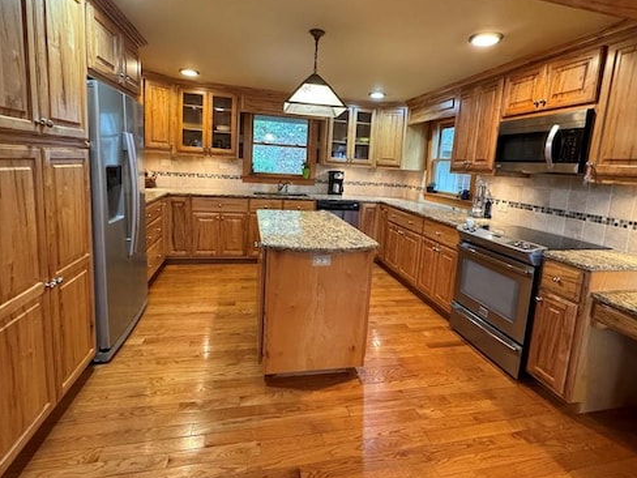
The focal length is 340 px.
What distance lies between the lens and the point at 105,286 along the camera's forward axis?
7.15 ft

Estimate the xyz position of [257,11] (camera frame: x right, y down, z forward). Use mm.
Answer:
(-373, -1416, 2019)

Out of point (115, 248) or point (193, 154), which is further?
point (193, 154)

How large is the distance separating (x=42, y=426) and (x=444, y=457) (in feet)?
6.52

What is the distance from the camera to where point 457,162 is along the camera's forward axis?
347 cm

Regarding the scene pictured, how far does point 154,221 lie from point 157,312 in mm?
1044

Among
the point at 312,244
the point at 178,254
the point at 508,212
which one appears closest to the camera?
the point at 312,244

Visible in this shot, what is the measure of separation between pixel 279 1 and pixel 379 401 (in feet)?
7.96

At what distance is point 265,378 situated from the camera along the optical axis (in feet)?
7.52

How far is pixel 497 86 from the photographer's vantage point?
2901mm

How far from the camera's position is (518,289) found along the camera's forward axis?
90.4 inches

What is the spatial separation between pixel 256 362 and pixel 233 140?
121 inches

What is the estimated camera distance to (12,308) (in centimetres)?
140

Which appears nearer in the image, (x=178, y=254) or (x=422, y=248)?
(x=422, y=248)

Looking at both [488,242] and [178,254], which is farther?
[178,254]

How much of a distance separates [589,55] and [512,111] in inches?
26.5

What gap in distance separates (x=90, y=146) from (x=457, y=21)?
2.32 m

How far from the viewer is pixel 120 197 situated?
2297 millimetres

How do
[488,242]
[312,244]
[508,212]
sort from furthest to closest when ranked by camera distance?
[508,212]
[488,242]
[312,244]

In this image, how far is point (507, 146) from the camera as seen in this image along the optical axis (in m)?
2.81

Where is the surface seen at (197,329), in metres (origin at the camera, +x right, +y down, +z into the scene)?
(-0.95, 0.71, 2.82)

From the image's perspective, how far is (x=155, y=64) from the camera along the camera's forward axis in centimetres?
350

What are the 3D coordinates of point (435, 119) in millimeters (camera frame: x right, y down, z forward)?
(1459, -1497, 4120)
